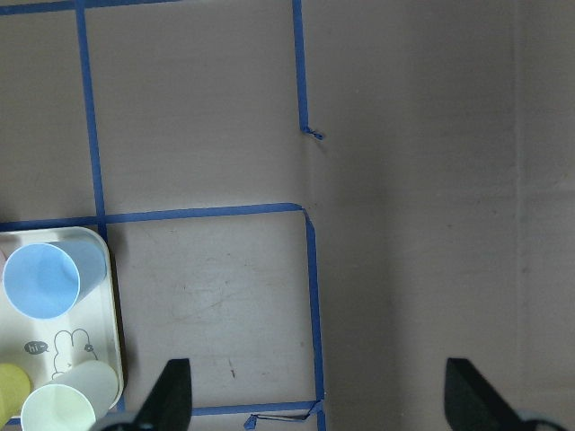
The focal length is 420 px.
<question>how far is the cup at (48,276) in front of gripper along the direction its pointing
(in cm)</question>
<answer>About 29.5 centimetres</answer>
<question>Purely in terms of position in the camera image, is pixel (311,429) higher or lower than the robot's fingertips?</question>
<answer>Lower</answer>
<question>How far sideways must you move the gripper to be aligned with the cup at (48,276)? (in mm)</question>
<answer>Left by 278 millimetres</answer>
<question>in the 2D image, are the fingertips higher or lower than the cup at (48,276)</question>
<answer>Lower</answer>
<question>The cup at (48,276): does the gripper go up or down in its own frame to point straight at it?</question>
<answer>Down</answer>
